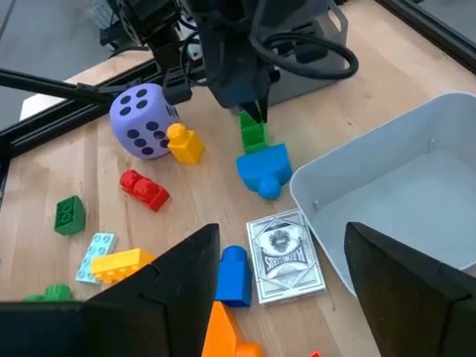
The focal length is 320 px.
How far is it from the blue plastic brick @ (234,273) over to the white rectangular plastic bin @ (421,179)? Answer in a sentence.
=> The distance is about 22.3 cm.
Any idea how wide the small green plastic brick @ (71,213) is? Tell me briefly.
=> Probably around 4.0 cm.
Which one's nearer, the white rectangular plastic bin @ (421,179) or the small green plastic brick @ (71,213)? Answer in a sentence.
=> The nearer one is the white rectangular plastic bin.
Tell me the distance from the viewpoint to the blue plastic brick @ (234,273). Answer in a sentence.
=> Its depth is about 31.8 cm.
